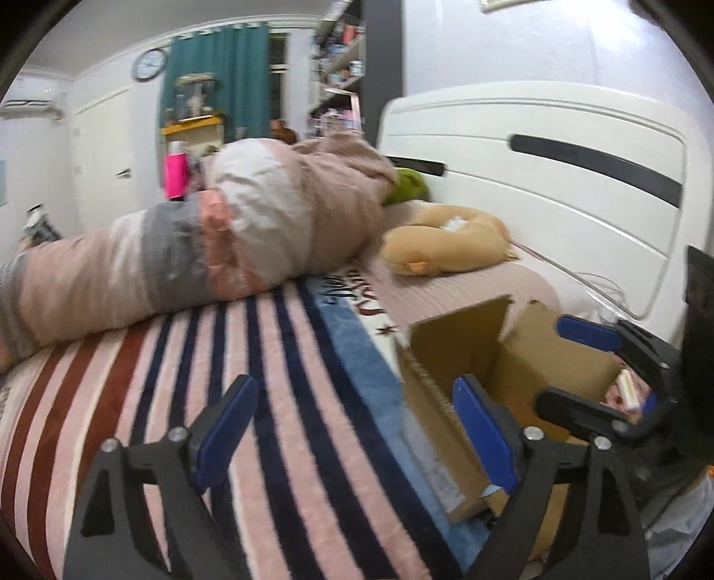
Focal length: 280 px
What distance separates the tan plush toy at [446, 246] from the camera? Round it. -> 51 cm
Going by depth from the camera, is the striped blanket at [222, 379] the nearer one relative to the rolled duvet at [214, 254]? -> yes
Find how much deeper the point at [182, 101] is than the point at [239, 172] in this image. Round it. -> 118 cm
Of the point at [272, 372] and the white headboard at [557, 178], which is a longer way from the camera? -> the white headboard at [557, 178]
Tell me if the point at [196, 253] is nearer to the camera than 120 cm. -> yes
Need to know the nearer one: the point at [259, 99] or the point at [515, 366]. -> the point at [515, 366]
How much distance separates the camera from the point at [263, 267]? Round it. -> 57 cm
